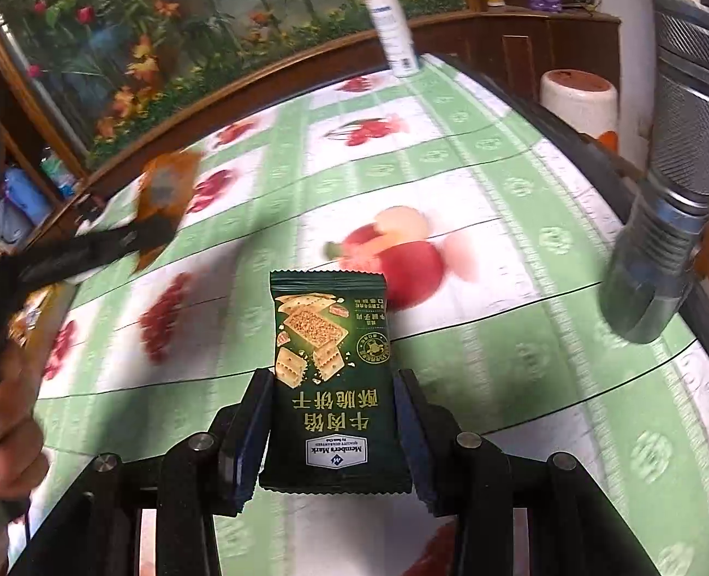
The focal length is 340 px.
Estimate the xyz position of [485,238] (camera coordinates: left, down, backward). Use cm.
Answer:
(-8.2, -3.1, -19.7)

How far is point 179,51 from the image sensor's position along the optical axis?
89.6cm

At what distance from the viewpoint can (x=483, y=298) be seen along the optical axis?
0.565ft

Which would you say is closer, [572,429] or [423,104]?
[572,429]

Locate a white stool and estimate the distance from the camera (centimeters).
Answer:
[577, 101], 72.2 centimeters

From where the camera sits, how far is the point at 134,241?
0.511 feet

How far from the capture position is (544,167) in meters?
0.219

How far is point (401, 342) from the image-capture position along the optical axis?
0.172 meters

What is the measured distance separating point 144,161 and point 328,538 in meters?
1.479

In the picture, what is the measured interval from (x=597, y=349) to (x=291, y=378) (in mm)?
144

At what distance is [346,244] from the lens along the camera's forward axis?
23.2 centimetres

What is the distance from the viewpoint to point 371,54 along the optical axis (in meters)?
0.982

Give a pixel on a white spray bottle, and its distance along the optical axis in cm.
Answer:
(392,35), 38.1 cm

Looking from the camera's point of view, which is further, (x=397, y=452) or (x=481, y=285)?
(x=481, y=285)

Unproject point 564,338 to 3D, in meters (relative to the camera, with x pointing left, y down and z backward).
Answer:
(-0.105, 0.024, -0.142)

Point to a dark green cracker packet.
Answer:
(332, 352)

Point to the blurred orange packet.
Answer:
[168,183]

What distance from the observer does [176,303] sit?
25.6 cm

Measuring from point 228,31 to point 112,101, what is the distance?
0.564 m

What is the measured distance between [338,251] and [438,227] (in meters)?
0.070

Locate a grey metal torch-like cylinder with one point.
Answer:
(673,188)
